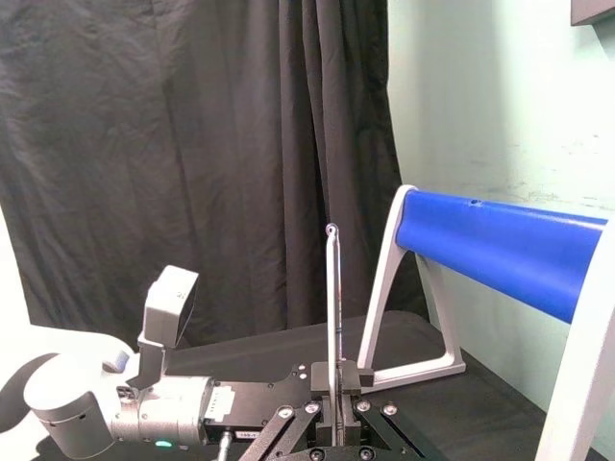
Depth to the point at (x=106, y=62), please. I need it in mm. 1141 millimeters, roughly.
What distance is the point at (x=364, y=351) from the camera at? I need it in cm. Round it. About 51 centimeters.
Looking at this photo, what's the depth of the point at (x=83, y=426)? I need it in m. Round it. Looks like 0.31 meters.
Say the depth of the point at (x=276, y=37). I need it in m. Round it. Approximately 1.03 meters.
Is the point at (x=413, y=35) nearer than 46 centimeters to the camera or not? No
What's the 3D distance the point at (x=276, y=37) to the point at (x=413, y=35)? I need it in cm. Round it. It comes to 41 centimeters.
